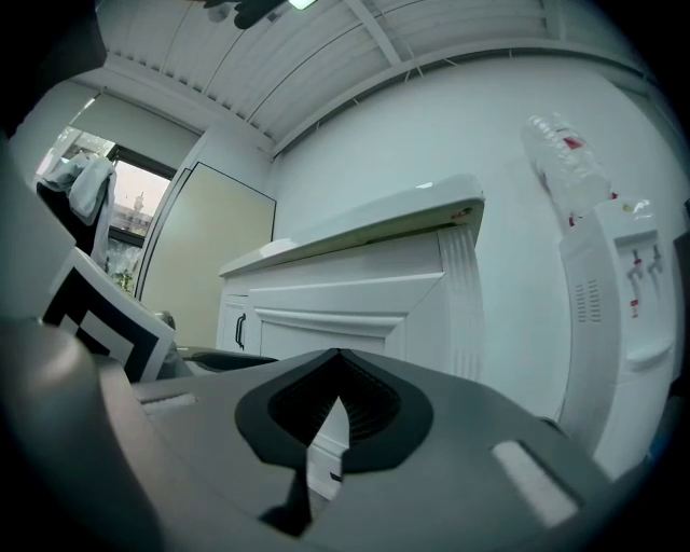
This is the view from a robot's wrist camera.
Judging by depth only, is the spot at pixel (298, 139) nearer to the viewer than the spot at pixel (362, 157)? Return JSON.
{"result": false}
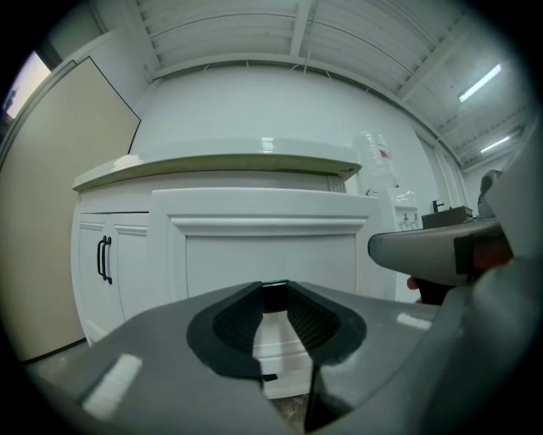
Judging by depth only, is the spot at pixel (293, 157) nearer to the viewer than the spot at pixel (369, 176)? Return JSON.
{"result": true}
